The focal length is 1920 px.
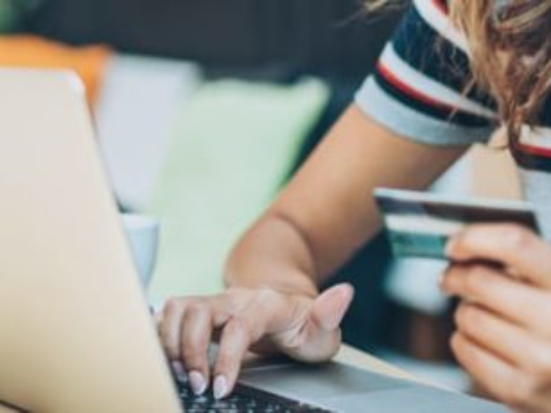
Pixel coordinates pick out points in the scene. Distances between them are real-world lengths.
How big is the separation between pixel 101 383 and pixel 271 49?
339 centimetres

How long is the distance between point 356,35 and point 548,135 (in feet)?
7.82

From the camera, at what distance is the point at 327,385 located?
115 centimetres

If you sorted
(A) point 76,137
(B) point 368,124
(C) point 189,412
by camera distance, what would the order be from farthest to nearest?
(B) point 368,124 > (C) point 189,412 > (A) point 76,137

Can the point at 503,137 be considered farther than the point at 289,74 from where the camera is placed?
No

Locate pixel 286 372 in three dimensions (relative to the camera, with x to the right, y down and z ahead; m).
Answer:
(0.01, 0.10, 1.18)

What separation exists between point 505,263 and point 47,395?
0.33 m

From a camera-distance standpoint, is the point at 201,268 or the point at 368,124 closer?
the point at 368,124

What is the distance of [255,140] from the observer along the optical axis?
3217mm

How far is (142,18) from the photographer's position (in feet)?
16.8

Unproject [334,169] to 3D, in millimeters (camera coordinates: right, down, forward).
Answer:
(48, -30, 1553)

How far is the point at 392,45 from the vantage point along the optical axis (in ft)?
5.07

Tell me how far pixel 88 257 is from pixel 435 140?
685mm

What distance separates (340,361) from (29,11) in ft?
15.8

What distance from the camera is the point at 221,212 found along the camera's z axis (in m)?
3.19

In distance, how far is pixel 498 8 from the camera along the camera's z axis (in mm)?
1406

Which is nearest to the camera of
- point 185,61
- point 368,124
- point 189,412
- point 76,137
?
point 76,137

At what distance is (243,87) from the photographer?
11.3ft

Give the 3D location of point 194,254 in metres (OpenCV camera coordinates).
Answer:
(-0.13, 0.08, 3.10)

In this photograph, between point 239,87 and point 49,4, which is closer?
point 239,87

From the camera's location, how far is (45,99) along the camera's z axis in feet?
2.85

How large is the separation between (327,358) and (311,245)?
13.6 inches

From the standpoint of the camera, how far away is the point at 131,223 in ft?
4.21
